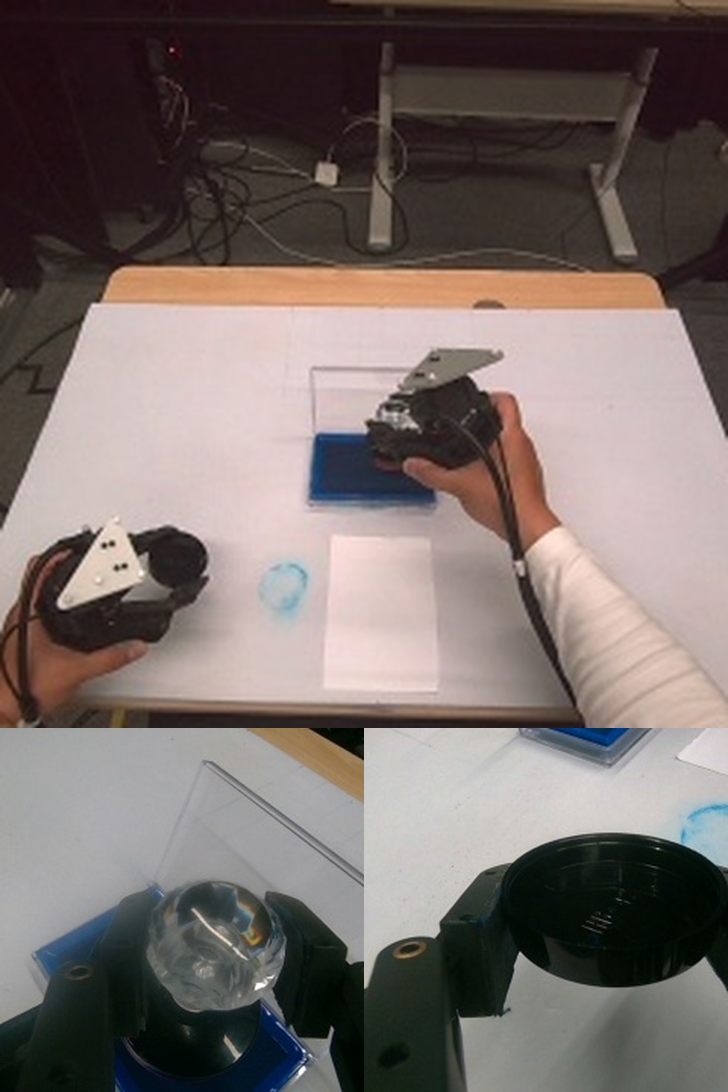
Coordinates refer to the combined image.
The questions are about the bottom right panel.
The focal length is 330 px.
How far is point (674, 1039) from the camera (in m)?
0.124
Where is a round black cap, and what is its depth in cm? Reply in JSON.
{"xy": [613, 911], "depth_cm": 10.3}
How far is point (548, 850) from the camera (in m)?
0.103
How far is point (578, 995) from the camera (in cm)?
13.8
